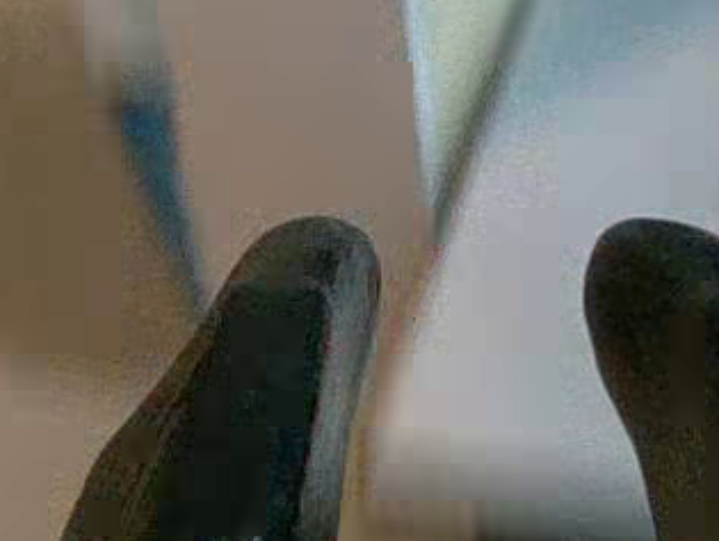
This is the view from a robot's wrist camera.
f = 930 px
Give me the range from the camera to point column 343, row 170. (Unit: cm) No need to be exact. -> Maybe 34 centimetres.
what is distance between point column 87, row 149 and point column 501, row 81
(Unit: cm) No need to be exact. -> Somewhere around 18 centimetres.
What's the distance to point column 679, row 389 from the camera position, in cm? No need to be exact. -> 8 centimetres, roughly.
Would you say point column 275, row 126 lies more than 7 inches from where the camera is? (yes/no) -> yes
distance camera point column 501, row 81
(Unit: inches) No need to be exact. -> That's 16 inches.
